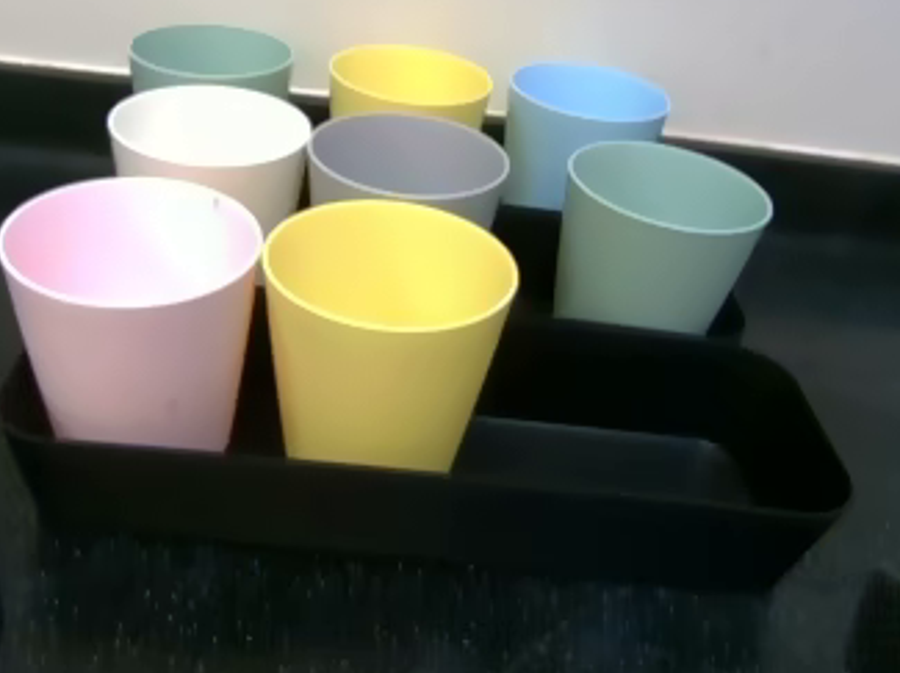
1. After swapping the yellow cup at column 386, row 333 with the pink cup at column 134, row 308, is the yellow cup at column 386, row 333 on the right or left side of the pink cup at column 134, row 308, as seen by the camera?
left
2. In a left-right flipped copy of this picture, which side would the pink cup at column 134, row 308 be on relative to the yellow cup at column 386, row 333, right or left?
right
